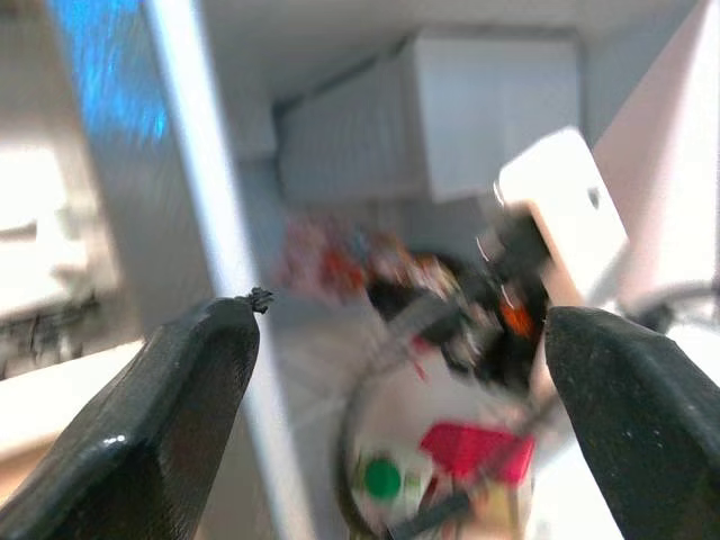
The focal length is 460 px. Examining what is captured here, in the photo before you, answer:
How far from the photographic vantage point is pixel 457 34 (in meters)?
0.303

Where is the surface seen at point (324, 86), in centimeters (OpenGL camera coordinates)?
(-3.1, 15.1, -37.6)

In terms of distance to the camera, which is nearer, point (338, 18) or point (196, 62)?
point (196, 62)

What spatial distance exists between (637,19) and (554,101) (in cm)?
7.9

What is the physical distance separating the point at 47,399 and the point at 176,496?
0.550m

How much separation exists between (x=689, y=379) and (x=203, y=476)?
0.245ft

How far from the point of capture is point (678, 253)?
35.9 cm

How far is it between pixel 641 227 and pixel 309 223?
324 mm

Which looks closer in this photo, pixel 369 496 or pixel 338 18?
pixel 338 18

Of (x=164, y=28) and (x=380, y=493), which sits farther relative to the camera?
(x=380, y=493)

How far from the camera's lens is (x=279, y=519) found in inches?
6.07

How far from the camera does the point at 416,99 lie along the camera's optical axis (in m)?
0.294

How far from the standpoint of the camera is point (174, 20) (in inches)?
4.82

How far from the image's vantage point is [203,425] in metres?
0.072

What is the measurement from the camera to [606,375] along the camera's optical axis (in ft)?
0.255

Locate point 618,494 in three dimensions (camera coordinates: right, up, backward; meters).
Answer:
(0.041, -0.036, -0.073)

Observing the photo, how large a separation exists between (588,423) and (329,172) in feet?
1.170

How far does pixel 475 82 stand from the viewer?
317 mm

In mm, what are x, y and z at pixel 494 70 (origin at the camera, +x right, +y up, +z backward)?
(95, 143, -326)

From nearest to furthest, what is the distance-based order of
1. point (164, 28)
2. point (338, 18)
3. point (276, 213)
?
point (164, 28), point (338, 18), point (276, 213)

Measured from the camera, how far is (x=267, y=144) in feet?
1.469

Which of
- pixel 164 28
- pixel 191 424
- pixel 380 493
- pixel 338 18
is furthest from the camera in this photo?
pixel 380 493

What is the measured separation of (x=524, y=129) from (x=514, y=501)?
28.8 cm
